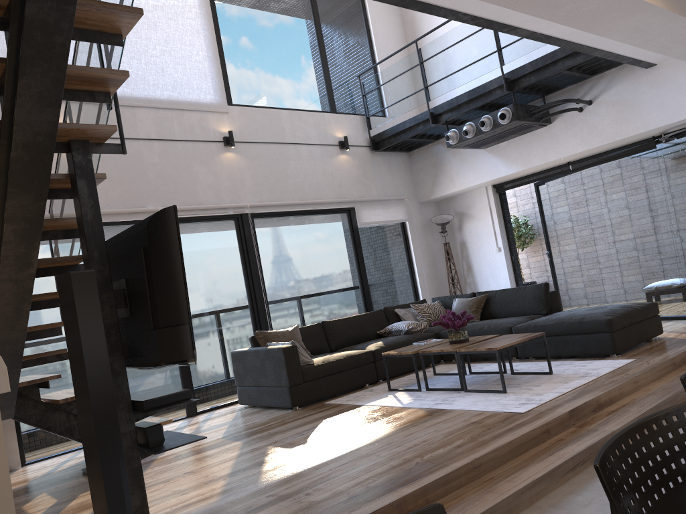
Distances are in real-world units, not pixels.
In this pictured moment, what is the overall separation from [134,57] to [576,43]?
427 cm

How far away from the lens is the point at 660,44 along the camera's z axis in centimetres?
396

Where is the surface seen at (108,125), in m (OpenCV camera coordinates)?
(-1.21, -0.73, 3.07)

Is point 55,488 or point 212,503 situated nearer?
point 212,503

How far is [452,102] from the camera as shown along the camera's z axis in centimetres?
703

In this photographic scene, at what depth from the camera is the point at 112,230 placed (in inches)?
229

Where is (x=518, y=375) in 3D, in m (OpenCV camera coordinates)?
(1.49, 0.93, 5.06)

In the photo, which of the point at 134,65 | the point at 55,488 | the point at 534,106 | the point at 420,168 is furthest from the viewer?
the point at 420,168

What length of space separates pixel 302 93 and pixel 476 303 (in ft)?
11.2

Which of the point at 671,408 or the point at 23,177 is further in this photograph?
the point at 23,177

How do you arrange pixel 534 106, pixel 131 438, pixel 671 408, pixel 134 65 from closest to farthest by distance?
pixel 671 408
pixel 131 438
pixel 134 65
pixel 534 106

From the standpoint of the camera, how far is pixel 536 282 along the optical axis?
37.1ft

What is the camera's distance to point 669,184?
6623mm

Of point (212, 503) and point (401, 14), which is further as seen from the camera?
point (401, 14)

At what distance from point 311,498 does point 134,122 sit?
4525mm

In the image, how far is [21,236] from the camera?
9.93 feet

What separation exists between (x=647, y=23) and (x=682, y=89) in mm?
2754

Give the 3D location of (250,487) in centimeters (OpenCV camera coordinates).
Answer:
(-51, 122, 327)

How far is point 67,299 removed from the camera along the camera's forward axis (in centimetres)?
207

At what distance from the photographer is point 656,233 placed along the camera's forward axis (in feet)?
22.5

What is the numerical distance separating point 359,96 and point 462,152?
1640 mm

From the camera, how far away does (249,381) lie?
5.83m

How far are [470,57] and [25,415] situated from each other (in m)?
5.70
